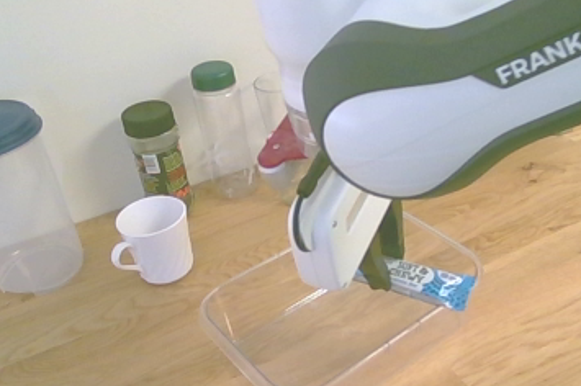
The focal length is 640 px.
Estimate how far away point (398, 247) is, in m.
0.596
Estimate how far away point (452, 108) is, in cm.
28.2
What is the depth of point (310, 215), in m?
0.438
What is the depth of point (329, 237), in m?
0.442
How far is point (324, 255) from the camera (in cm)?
45.1
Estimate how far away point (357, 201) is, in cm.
47.8
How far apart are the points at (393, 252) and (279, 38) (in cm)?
26.6
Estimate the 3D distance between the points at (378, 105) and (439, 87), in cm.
2.9
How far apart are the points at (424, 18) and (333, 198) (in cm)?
17.2
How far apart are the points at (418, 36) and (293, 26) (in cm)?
12.4
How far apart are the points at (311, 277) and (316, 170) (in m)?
0.083
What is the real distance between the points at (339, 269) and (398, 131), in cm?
18.8
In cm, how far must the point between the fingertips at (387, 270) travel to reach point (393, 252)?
1.9
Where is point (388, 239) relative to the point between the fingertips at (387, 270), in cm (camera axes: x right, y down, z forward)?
0.0, -3.0, -1.7
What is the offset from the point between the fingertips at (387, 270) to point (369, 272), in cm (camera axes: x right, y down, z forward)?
-1.8, 0.0, -2.9
